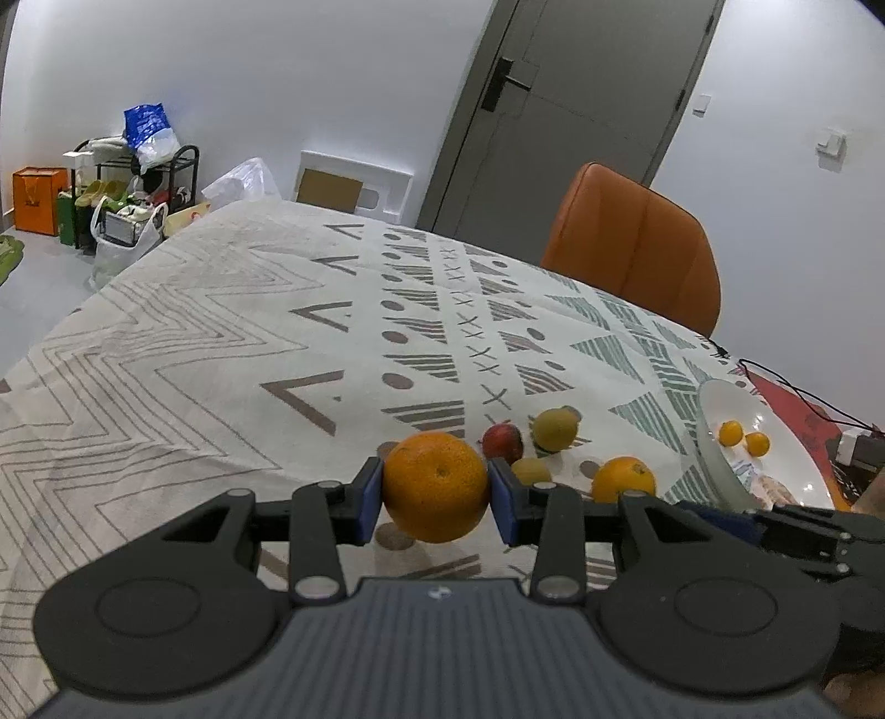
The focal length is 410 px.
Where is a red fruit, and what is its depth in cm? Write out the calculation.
Position in the image: (502, 440)
Opposite edges: (481, 446), (522, 441)
Apparent size = sqrt((522 - 481)^2 + (446 - 441)^2) = 41 px
True size ≈ 2.2 cm
Distance from the camera = focal length * true size / apparent size = 410 * 2.2 / 41 = 22.0 cm
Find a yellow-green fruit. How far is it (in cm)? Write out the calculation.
Position in the image: (554, 428)
Opposite edges: (552, 409), (559, 451)
Apparent size = sqrt((559 - 552)^2 + (451 - 409)^2) = 43 px
True size ≈ 2.6 cm
Distance from the camera = focal length * true size / apparent size = 410 * 2.6 / 43 = 24.8 cm
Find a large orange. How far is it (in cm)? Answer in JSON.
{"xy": [435, 490], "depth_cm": 12.8}
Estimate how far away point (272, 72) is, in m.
1.193
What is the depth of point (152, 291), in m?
0.235
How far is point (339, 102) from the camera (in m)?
1.305
